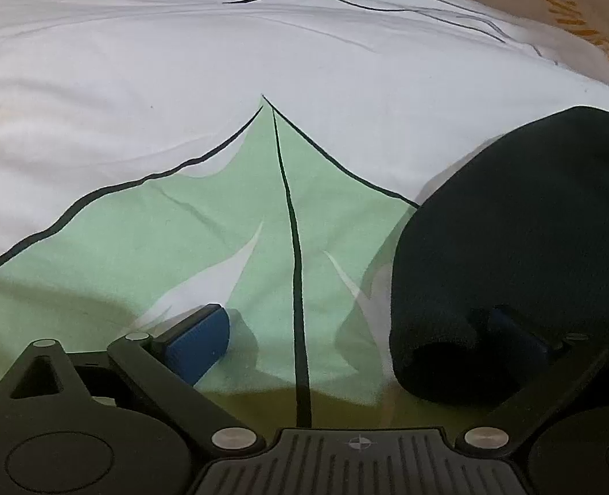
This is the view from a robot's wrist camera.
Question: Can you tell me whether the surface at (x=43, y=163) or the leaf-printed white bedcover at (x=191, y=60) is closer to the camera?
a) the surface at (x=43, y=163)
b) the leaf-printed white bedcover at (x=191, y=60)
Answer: a) the surface at (x=43, y=163)

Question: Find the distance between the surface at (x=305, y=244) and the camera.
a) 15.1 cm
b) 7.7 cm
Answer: a) 15.1 cm

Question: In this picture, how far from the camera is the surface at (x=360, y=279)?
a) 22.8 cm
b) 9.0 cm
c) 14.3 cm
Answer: c) 14.3 cm

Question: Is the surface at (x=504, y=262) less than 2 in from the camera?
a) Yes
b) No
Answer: b) No

